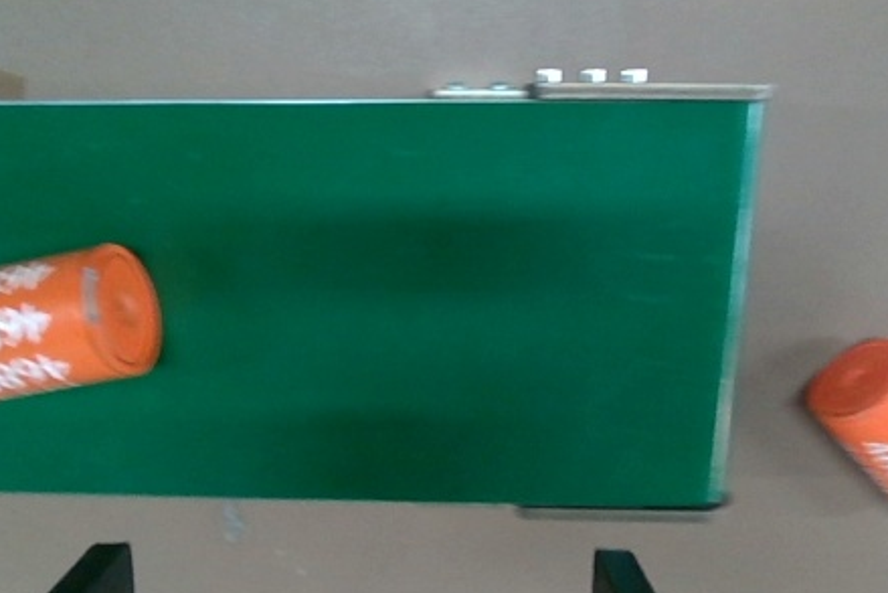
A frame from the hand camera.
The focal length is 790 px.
1. Which way should the gripper move sideways to bump into the orange cylinder at column 63, row 320, left or right, from the camera's view?
Left
2. Does the left side of the frame lie nearer to the orange cylinder at column 63, row 320 than the right side does?
Yes
